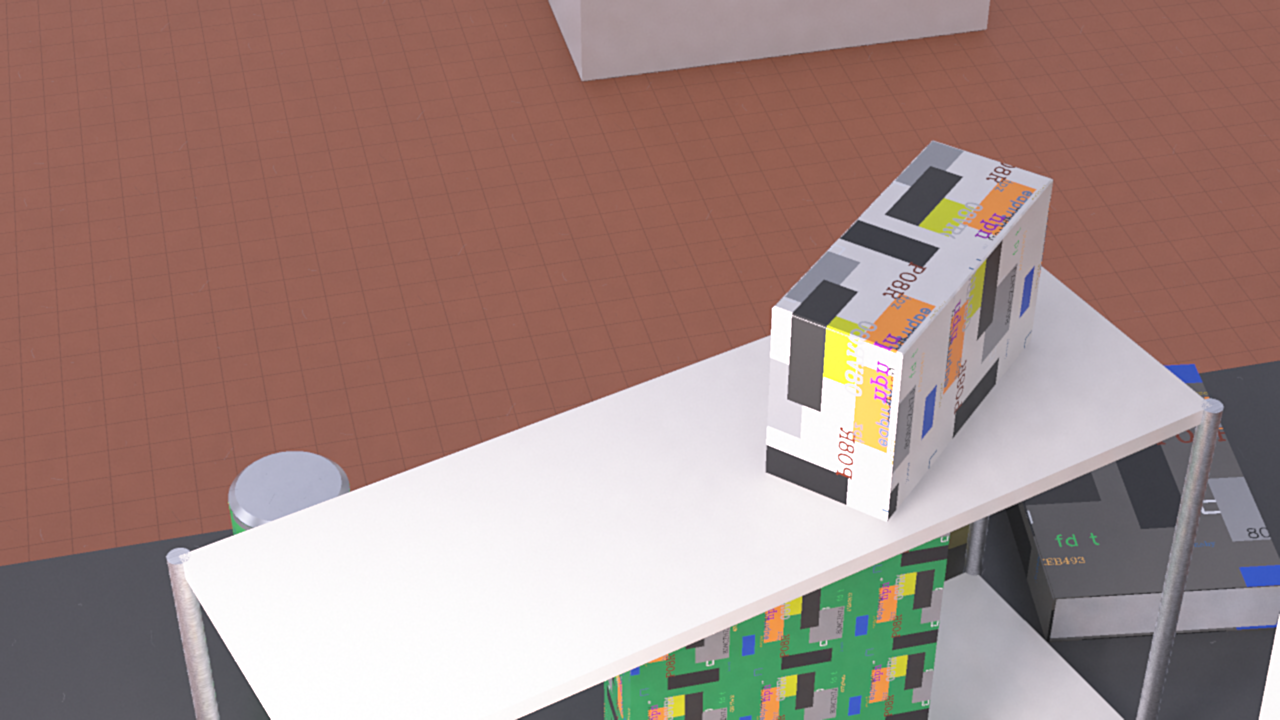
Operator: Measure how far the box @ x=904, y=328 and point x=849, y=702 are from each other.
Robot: Around 25.3 cm.
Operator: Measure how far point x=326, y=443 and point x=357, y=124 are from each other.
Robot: Around 66.3 cm.
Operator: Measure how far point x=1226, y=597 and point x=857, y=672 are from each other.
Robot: Around 28.4 cm.
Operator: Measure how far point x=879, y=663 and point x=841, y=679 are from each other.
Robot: Around 2.1 cm.
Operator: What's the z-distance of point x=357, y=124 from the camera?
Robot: Around 304.5 cm.
